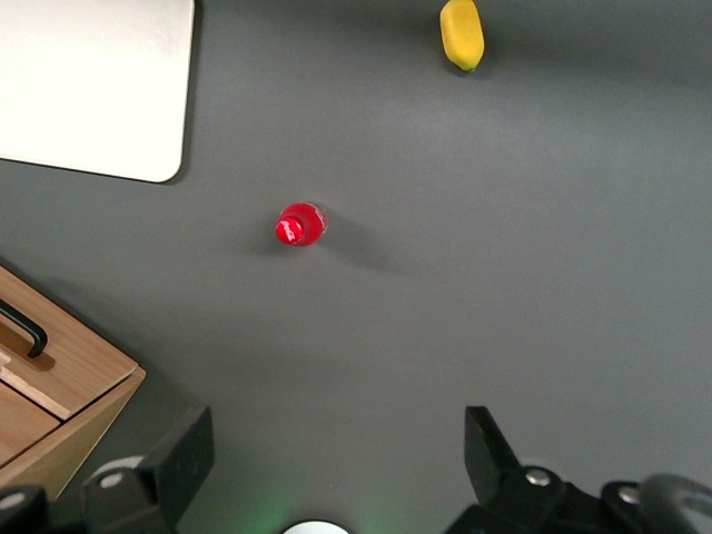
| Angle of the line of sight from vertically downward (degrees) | 10 degrees |
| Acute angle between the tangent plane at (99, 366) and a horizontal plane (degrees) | 89 degrees |
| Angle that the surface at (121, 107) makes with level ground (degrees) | 1 degree |
